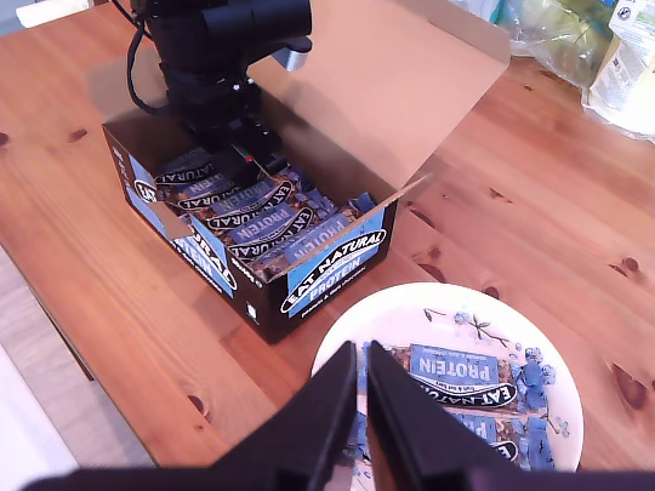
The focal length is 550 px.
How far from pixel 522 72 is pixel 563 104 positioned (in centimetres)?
8.2

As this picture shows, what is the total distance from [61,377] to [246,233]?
36.87 inches

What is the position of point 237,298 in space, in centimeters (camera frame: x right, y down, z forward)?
(-7.3, 4.3, 44.8)

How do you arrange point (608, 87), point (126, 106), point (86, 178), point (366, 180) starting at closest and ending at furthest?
1. point (366, 180)
2. point (126, 106)
3. point (86, 178)
4. point (608, 87)

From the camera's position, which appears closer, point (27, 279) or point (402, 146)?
point (402, 146)

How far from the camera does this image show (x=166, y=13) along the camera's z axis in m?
0.364

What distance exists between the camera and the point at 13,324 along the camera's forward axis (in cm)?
131.1

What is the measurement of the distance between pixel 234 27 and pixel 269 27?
2.5 centimetres

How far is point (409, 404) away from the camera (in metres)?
0.097

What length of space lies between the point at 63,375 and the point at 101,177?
0.819 metres

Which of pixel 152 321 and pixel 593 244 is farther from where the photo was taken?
pixel 593 244

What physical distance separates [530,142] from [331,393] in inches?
23.81

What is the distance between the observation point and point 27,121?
62.8cm

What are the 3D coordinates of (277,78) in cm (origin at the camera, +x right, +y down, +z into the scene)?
(-4.8, -16.0, 52.8)

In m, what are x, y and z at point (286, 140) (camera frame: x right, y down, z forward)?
(-0.040, -0.105, 0.546)

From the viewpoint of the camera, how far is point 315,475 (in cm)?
7.7

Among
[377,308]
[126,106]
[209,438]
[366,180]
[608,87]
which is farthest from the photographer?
[608,87]

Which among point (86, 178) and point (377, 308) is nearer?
point (377, 308)

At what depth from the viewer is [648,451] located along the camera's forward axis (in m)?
0.401

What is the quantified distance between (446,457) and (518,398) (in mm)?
357

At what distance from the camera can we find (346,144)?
18.78 inches

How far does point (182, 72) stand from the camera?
403 mm

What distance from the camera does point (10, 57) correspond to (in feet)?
2.330
